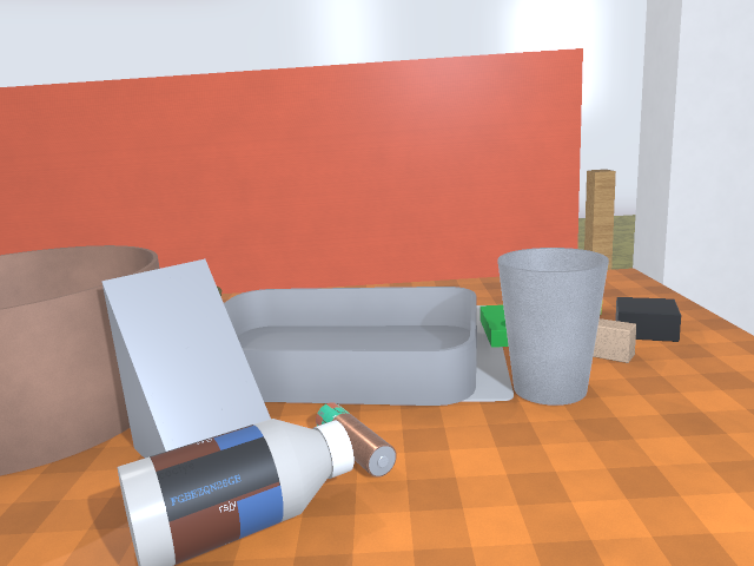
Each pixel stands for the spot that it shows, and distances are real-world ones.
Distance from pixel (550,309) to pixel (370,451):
0.155 metres
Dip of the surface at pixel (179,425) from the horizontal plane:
58 degrees
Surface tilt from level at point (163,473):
21 degrees
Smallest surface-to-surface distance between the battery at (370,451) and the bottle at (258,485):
0.013 metres
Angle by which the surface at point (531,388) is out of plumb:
7 degrees
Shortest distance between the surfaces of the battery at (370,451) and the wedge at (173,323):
0.027 metres
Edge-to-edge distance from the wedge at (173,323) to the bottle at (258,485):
0.031 metres
